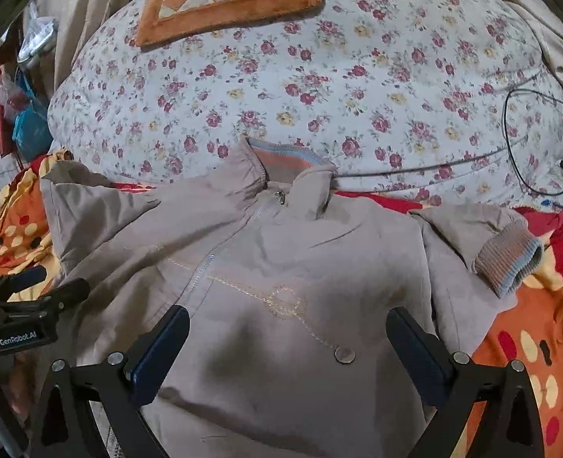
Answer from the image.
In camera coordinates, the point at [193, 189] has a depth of 334 millimeters.
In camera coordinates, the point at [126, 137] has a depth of 399 millimeters.
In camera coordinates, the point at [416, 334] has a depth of 77 millimeters.
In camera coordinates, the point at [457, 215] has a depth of 204 millimeters.
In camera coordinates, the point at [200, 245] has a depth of 243 millimeters.
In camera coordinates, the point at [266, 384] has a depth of 133 millimeters.
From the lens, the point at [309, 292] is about 192 millimeters away.
